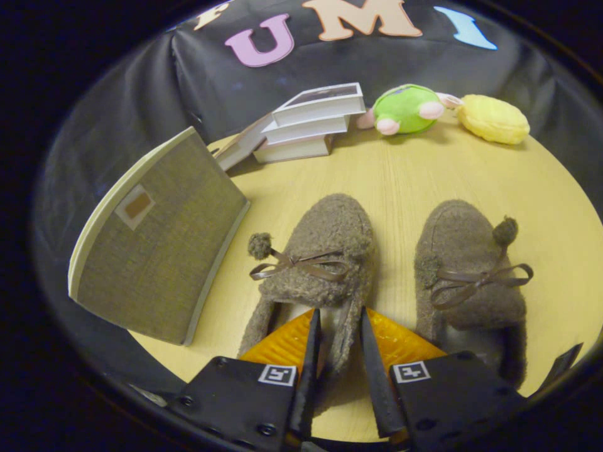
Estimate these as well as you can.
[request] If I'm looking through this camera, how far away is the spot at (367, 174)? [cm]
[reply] 29.3 cm
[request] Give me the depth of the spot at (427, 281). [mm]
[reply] 111 mm
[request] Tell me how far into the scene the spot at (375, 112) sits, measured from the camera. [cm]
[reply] 32.7 cm
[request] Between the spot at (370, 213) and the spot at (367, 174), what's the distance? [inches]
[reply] 3.5 in
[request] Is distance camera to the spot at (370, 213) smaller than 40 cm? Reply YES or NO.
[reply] YES
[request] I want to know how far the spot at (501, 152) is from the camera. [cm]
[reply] 21.9 cm
